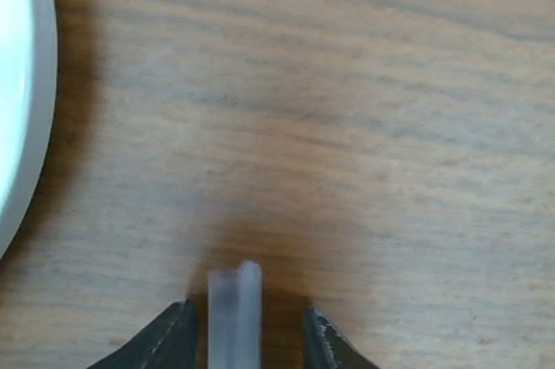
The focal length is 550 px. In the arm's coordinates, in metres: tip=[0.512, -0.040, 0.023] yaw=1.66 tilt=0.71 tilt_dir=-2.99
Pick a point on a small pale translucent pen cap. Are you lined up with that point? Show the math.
Small pale translucent pen cap: at (235, 340)
Where the gripper would land if lowered straight down: (248, 315)
Offset right in the image: about -0.004 m
Offset up in the image: about -0.008 m
Image right, in the arm's axes = (cos(yaw), sin(yaw)) = (cos(1.66), sin(1.66)) = (-0.089, 0.996)
Image up, in the arm's axes = (-sin(yaw), cos(yaw)) = (-0.996, -0.089)
Move = offset right * image right + offset up * image up = -0.004 * (-0.089, 0.996) + (-0.008) * (-0.996, -0.089) = (0.008, -0.003) m
Target = tip + move = (0.512, -0.040) + (0.008, -0.003) = (0.520, -0.043) m
Length of the move = sqrt(0.008^2 + (-0.003)^2) = 0.009 m
Lined up (within 0.02 m)? 0.009 < 0.02, so yes
